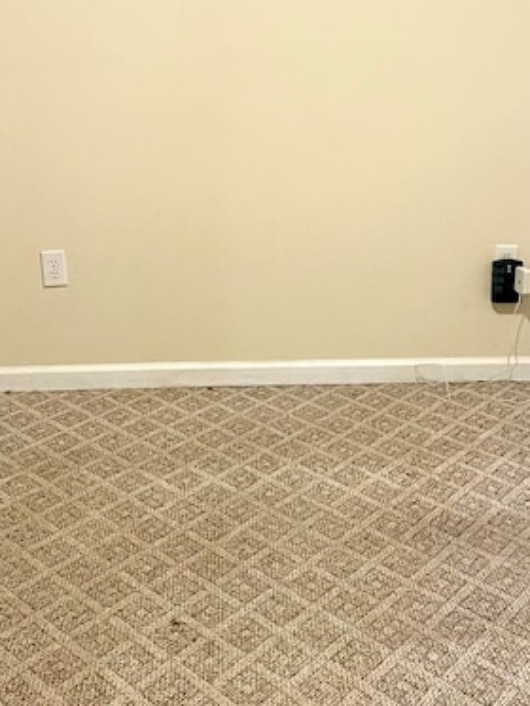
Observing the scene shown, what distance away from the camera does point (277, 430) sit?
3.22 metres

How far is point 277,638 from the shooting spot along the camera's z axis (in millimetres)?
2243

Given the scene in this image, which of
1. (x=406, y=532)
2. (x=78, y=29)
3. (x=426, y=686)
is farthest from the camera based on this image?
(x=78, y=29)

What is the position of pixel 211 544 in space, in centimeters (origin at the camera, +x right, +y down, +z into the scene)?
(-13, 48, 260)

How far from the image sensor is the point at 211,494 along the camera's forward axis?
9.33 feet

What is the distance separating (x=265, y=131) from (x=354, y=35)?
17.0 inches

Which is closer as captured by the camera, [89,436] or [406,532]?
[406,532]

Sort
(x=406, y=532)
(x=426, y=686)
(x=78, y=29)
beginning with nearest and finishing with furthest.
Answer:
(x=426, y=686) < (x=406, y=532) < (x=78, y=29)

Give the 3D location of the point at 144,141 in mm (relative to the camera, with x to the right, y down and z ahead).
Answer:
(-399, -707, 3286)

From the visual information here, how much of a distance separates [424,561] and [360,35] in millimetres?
1690

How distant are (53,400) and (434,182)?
1.49 meters

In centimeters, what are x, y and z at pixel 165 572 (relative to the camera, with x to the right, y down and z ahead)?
(-24, 52, 249)

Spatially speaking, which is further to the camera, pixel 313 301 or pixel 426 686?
pixel 313 301

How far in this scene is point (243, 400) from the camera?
135 inches

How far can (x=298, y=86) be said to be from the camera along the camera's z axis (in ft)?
10.6

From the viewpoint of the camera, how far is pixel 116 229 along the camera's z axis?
3383 mm

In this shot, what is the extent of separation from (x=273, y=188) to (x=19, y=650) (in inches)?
67.5

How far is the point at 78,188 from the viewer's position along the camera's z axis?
3.33 m

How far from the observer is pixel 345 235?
11.2 ft

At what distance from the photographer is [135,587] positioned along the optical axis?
8.00 feet

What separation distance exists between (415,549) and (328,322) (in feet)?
3.71

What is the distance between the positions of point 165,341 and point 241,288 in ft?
1.07
